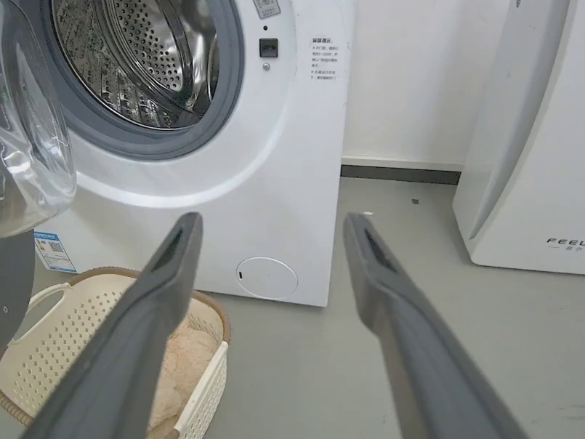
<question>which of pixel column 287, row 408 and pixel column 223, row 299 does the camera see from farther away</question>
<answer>Pixel column 223, row 299.</answer>
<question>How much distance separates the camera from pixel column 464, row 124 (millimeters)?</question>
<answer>Approximately 933mm.</answer>
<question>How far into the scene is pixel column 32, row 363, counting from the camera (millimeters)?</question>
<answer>Approximately 502mm.</answer>
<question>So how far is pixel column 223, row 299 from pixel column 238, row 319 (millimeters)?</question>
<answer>Approximately 61mm.</answer>
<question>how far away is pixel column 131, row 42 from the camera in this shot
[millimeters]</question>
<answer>Approximately 714mm.</answer>
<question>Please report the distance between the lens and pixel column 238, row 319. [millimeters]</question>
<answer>Approximately 687mm.</answer>
